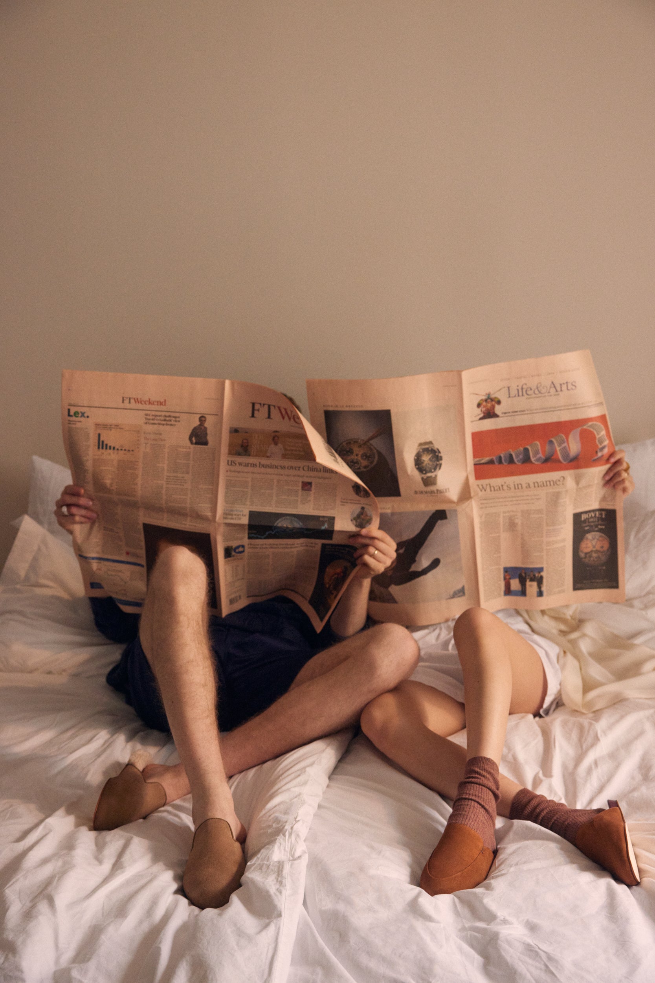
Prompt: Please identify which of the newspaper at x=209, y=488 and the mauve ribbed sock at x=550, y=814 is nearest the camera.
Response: mauve ribbed sock

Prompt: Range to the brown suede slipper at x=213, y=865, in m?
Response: 1.34

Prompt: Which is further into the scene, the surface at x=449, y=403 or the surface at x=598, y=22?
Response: surface at x=598, y=22

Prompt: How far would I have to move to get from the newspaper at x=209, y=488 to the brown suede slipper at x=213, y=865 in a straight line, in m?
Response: 0.75

